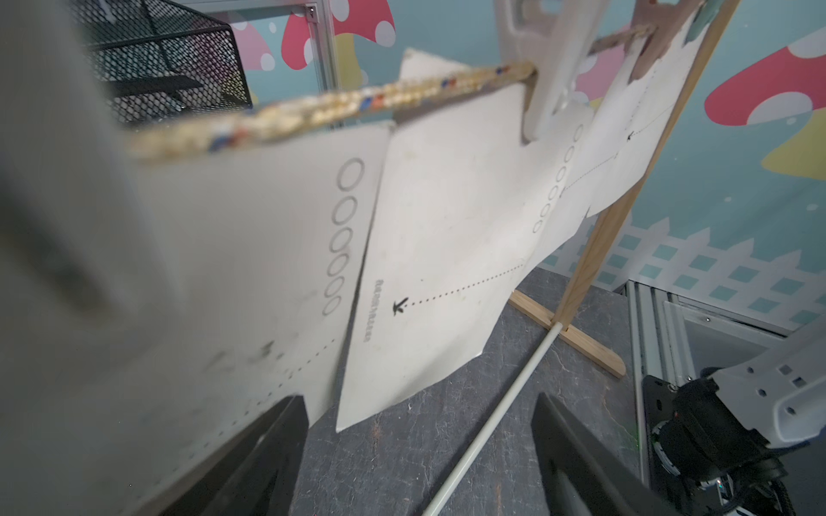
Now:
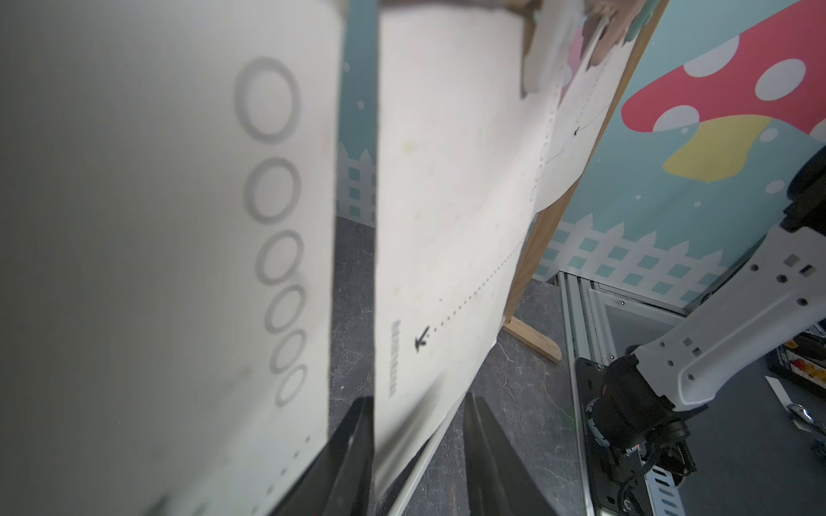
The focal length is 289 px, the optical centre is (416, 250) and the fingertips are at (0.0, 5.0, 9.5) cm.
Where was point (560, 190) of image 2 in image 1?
[616, 195]
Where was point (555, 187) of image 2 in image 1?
[608, 191]
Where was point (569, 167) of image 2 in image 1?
[624, 171]
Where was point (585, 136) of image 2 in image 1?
[641, 140]
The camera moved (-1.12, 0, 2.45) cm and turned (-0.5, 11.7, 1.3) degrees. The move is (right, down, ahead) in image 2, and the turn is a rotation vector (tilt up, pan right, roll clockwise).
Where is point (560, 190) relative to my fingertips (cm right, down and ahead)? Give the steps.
In image 1: (616, 195)
Lens distortion: small
Corrected for the turn = (616, 195) rotated by (0.5, -11.7, -1.3) degrees = (538, 195)
Shift in x = 538 - 560 = -22 px
Pixels from centre = 538 - 416 = 122 px
Depth = (focal length * move right - pixels from centre * move ahead) / shift = (289 * (-1.12) - 122 * 2.45) / (-22) = (-323.68 - 298.9) / (-22) = -622.58 / (-22) = 28.3 cm
Right of the camera: about 14.1 cm
Down from the camera: about -5.5 cm
Offset = (right, down, depth) - fingertips = (14.1, -5.5, 28.3) - (0.0, 5.0, 9.5) = (14.1, -10.5, 18.8) cm
Is that point where the fingertips would close? no
